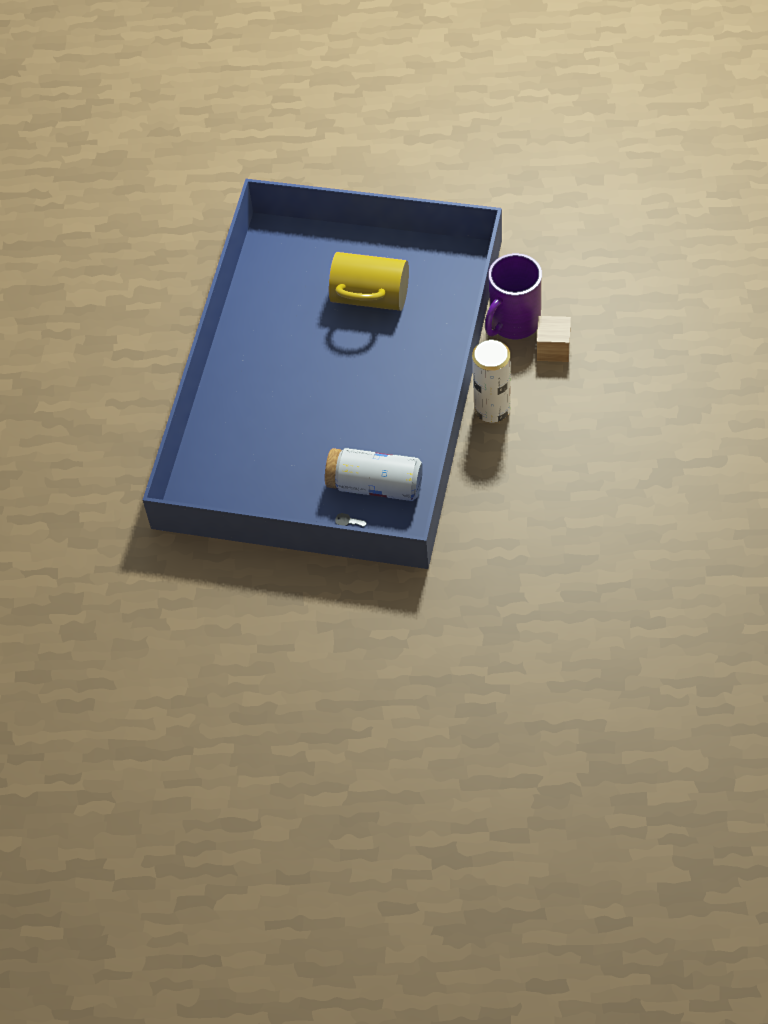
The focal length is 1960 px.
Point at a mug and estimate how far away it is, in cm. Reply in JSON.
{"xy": [514, 297], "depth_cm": 283.9}
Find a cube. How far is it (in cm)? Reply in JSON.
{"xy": [553, 338], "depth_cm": 285.9}
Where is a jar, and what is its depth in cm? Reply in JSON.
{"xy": [374, 473], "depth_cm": 273.4}
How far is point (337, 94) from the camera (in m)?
3.216
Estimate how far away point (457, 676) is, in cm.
262.0
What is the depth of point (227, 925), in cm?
245.0
